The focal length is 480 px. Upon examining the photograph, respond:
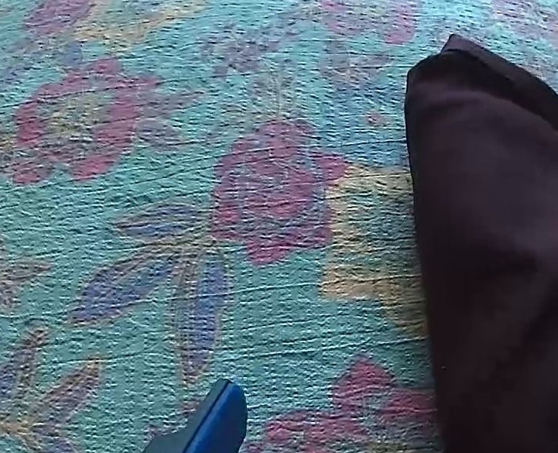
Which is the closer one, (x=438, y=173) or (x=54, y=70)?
(x=438, y=173)

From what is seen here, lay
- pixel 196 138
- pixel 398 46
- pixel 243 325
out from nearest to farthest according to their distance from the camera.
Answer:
pixel 243 325, pixel 196 138, pixel 398 46

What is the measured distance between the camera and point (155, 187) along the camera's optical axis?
0.597ft

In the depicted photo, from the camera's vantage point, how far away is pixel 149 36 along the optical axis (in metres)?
0.234

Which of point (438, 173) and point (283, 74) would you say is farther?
point (283, 74)

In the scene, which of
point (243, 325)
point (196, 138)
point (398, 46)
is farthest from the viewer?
point (398, 46)

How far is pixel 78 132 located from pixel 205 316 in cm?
10.4

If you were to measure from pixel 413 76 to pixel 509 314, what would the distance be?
12.5cm

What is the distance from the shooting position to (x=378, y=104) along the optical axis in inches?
8.54

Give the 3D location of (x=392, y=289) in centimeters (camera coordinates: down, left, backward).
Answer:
(2.2, -4.0, -16.5)

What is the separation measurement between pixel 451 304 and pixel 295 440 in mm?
68

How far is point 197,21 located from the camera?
243 millimetres

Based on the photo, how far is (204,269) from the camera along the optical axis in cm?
16.5

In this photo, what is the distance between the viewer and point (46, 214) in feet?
0.570

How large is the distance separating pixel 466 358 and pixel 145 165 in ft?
0.463

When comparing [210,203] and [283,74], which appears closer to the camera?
[210,203]

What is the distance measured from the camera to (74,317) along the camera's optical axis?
15.3 cm

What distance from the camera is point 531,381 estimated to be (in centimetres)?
12.7

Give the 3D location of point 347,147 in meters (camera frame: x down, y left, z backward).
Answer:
(-0.034, -0.029, -0.200)

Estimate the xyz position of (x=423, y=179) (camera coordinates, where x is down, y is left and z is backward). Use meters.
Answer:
(-0.019, -0.055, -0.177)

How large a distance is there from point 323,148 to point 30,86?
0.505 ft

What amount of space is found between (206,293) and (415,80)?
13.5 centimetres

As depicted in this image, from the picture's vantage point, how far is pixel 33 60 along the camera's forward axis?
22.3 cm
